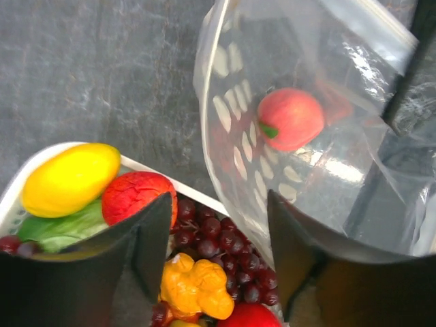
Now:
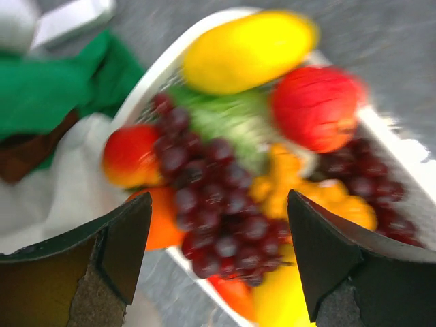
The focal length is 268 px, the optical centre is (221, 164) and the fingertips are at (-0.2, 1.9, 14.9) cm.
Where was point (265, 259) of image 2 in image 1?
out of view
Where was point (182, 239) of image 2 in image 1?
out of view
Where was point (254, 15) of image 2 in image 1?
[58, 156]
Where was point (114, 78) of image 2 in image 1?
out of view
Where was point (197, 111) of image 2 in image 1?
[49, 237]
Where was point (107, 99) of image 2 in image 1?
out of view
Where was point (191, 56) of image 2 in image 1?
[24, 196]
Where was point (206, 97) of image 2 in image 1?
[55, 221]
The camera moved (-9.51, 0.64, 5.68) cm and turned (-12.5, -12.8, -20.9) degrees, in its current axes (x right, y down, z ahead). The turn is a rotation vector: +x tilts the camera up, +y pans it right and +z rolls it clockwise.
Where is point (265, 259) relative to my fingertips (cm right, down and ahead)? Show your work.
Match in image 1: out of view, so can't triangulate
Estimated depth ≈ 21.3 cm
Right of the camera = (x - centre x) * depth / focal length = (265 - 221) * 21.3 / 268 = 3.5 cm
Down from the camera = (y - centre y) * depth / focal length = (259 - 164) * 21.3 / 268 = 7.6 cm
Offset = (right, down, depth) - fingertips = (3.5, 7.6, 21.3) - (-0.2, 1.9, 14.9) = (3.7, 5.7, 6.4) cm
Between the fingers? no
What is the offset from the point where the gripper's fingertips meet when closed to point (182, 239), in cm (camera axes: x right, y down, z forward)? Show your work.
Match in image 1: out of view, so can't triangulate
Estimated depth ≈ 23.5 cm
Right of the camera = (x - centre x) * depth / focal length = (182 - 221) * 23.5 / 268 = -3.4 cm
Down from the camera = (y - centre y) * depth / focal length = (239 - 164) * 23.5 / 268 = 6.6 cm
Offset = (right, down, depth) - fingertips = (-3.4, 6.6, 23.5) - (-0.2, 1.9, 14.9) = (-3.2, 4.7, 8.6) cm
Between the fingers? no
